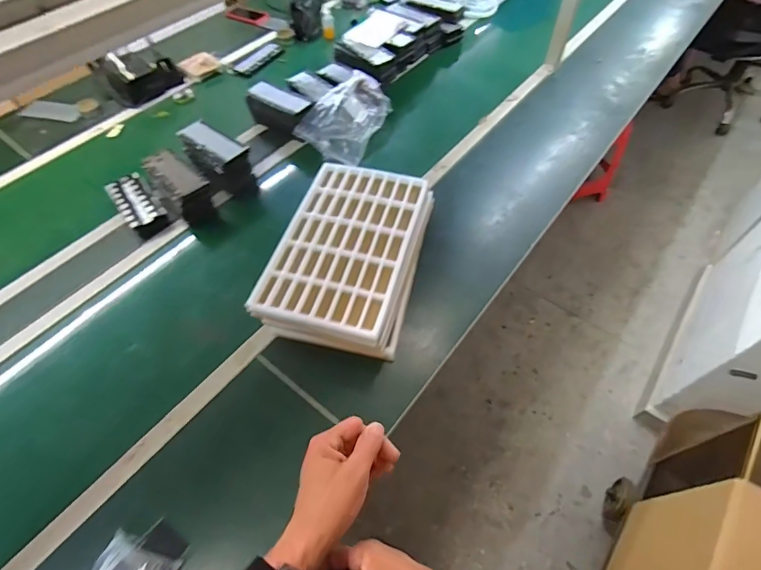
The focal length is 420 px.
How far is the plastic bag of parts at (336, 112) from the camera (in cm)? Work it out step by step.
Opposite edges: (375, 81), (321, 154)
Physical size: about 26.6 cm
Size in pixels = sqrt((375 - 321)^2 + (154 - 81)^2) = 91 px
Depth = focal length * physical size / size in pixels = 420 * 26.6 / 91 = 122.8 cm
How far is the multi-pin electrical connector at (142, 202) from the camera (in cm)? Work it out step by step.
Opposite edges: (119, 178), (157, 233)
Physical size: about 17.2 cm
Size in pixels = sqrt((157 - 119)^2 + (233 - 178)^2) = 67 px
Depth = focal length * physical size / size in pixels = 420 * 17.2 / 67 = 107.8 cm
